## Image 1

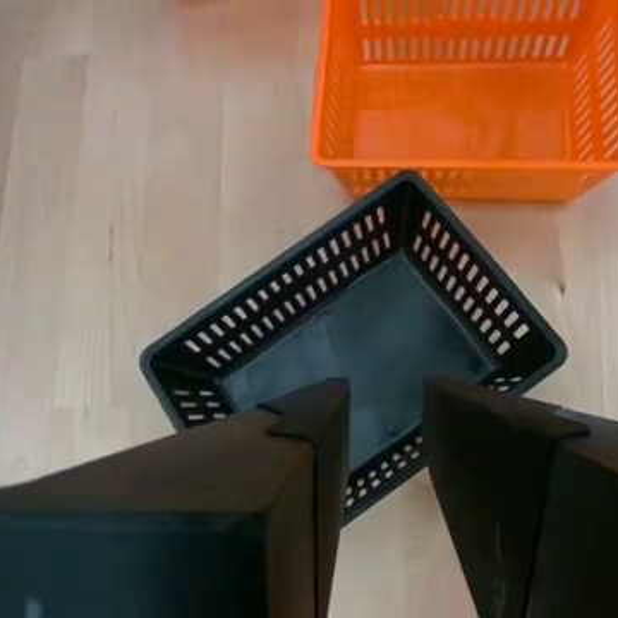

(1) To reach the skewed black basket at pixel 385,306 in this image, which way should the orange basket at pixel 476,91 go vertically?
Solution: down
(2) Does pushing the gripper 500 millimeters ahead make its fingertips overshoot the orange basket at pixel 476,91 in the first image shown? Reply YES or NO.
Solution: YES
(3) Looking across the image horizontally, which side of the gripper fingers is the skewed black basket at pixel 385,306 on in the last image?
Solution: right
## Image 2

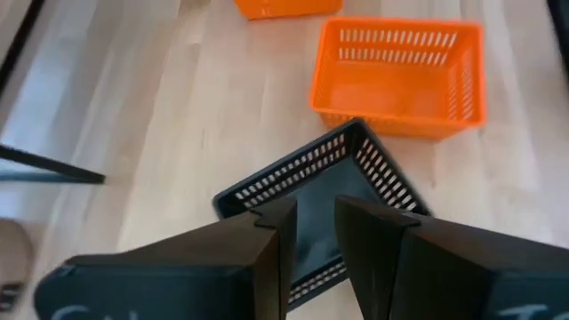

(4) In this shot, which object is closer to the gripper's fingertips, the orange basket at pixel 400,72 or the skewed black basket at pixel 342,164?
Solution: skewed black basket
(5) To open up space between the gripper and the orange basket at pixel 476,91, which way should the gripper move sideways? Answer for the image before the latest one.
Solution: left
